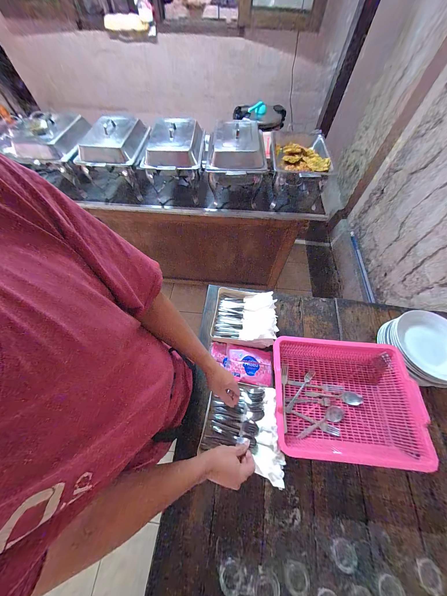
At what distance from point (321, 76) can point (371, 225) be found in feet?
3.901

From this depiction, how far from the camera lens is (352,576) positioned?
415mm

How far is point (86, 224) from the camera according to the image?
256 mm

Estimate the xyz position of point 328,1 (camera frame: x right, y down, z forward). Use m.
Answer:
(0.559, -1.580, 1.022)

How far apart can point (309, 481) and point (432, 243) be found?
1264 mm

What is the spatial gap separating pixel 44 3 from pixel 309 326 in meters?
2.752

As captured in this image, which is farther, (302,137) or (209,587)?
(302,137)

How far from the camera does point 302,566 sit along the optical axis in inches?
16.71

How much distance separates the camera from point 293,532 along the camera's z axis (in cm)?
49.0

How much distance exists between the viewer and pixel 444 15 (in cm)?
106.0

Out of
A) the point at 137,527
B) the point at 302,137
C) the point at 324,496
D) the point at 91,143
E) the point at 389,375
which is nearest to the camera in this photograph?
the point at 137,527

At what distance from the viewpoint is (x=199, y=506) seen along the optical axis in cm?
55.0

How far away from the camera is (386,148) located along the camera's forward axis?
4.620ft

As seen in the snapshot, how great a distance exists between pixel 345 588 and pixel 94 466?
0.606m

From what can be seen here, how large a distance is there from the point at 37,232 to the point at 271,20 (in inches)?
84.64

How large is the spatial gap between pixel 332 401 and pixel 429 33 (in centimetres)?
219.1

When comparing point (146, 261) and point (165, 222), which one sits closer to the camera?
point (146, 261)

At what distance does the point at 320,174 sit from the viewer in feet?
2.462

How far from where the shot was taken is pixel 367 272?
1493 mm

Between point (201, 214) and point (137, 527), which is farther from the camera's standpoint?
point (201, 214)

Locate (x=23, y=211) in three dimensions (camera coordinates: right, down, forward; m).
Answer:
(-0.192, -0.083, 0.184)

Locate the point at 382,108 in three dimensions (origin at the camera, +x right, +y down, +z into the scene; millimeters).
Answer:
(1278, -1530, 1548)

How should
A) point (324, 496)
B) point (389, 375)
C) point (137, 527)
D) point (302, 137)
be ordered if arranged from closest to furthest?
1. point (137, 527)
2. point (324, 496)
3. point (389, 375)
4. point (302, 137)
